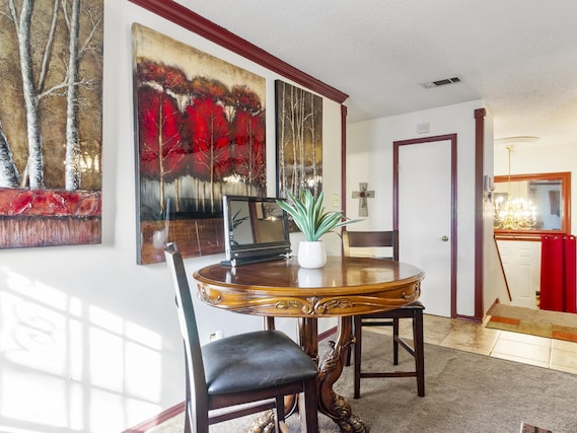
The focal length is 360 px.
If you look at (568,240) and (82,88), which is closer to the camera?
(82,88)

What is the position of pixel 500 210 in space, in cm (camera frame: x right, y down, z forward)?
(394, -11, 657)

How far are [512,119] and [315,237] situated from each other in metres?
3.99

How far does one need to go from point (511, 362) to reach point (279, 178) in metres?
2.33

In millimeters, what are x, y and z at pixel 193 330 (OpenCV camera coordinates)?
(-325, 387, 1213)

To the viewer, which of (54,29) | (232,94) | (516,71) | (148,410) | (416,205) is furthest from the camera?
(416,205)

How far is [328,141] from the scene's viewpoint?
3.62m

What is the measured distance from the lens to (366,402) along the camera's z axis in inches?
85.8

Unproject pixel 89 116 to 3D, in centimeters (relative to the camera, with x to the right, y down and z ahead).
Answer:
(-96, -48, 172)

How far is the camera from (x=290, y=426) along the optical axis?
194cm

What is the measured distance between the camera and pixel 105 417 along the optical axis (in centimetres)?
176

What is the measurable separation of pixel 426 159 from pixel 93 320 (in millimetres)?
3729

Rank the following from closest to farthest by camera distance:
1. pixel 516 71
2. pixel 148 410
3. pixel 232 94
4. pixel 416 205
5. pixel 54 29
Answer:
pixel 54 29 → pixel 148 410 → pixel 232 94 → pixel 516 71 → pixel 416 205

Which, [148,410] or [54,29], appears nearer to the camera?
[54,29]

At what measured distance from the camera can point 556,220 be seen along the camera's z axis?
20.0 ft

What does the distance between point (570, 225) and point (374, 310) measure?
20.8 ft

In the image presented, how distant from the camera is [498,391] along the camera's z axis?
2.29 m

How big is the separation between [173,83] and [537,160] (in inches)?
260

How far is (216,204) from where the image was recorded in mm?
2365

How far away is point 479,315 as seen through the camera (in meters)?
3.76

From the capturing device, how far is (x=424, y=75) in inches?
124

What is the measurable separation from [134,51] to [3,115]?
0.74 meters

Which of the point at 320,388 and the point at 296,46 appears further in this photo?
the point at 296,46
